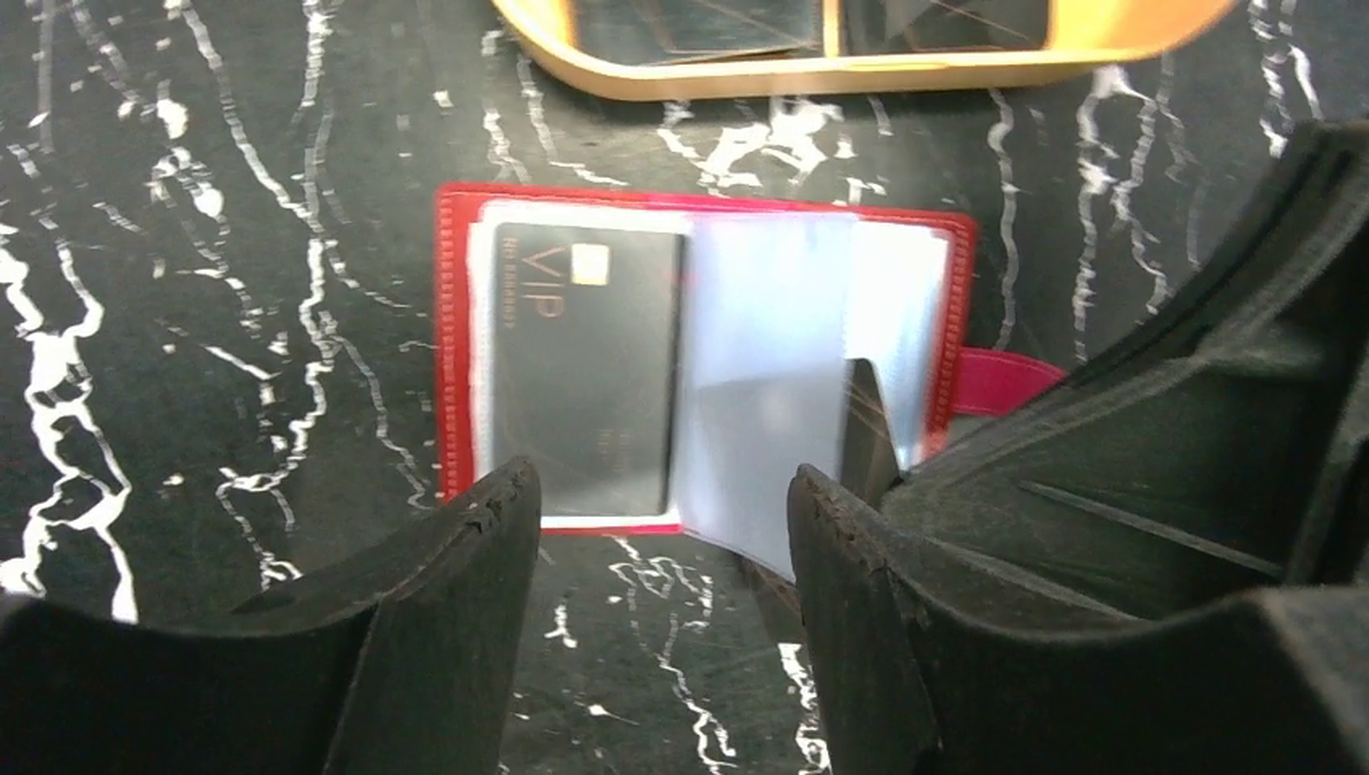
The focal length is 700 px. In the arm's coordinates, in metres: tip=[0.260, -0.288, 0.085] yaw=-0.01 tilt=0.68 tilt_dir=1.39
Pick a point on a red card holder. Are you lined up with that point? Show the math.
Red card holder: at (456, 357)
Where the gripper would land if it went straight down: (635, 413)
Gap right in the image ≈ -0.051 m
Gap up in the image ≈ 0.016 m
Image right, in the arm's axes = (cos(yaw), sin(yaw)) = (cos(-0.01), sin(-0.01)) = (1.000, -0.010)
Image up, in the arm's axes = (-sin(yaw), cos(yaw)) = (0.010, 1.000)
Move = gap right * image right + gap up * image up = -0.051 * (1.000, -0.010) + 0.016 * (0.010, 1.000) = (-0.051, 0.017) m
Goal = tip + move = (0.260, -0.288) + (-0.051, 0.017) = (0.209, -0.271) m
Length of the move = sqrt((-0.051)^2 + 0.017^2) = 0.054 m
Lined up (within 0.02 m)? 0.054 >= 0.02, so no
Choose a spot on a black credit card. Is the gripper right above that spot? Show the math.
Black credit card: at (586, 372)
Where the gripper would land if it went straight down: (635, 413)
Gap right in the image ≈ -0.014 m
Gap up in the image ≈ 0.013 m
Image right, in the arm's axes = (cos(yaw), sin(yaw)) = (cos(-0.01), sin(-0.01)) = (1.000, -0.010)
Image up, in the arm's axes = (-sin(yaw), cos(yaw)) = (0.010, 1.000)
Move = gap right * image right + gap up * image up = -0.014 * (1.000, -0.010) + 0.013 * (0.010, 1.000) = (-0.014, 0.013) m
Goal = tip + move = (0.260, -0.288) + (-0.014, 0.013) = (0.246, -0.275) m
Length of the move = sqrt((-0.014)^2 + 0.013^2) = 0.019 m
Lined up (within 0.02 m)? 0.019 < 0.02, so yes
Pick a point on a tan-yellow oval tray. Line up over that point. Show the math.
Tan-yellow oval tray: at (841, 68)
Where the gripper would land if it went straight down: (635, 413)
Gap right in the image ≈ 0.048 m
Gap up in the image ≈ 0.091 m
Image right, in the arm's axes = (cos(yaw), sin(yaw)) = (cos(-0.01), sin(-0.01)) = (1.000, -0.010)
Image up, in the arm's axes = (-sin(yaw), cos(yaw)) = (0.010, 1.000)
Move = gap right * image right + gap up * image up = 0.048 * (1.000, -0.010) + 0.091 * (0.010, 1.000) = (0.049, 0.091) m
Goal = tip + move = (0.260, -0.288) + (0.049, 0.091) = (0.309, -0.197) m
Length of the move = sqrt(0.049^2 + 0.091^2) = 0.103 m
Lined up to begin with (within 0.02 m)? 0.103 >= 0.02, so no
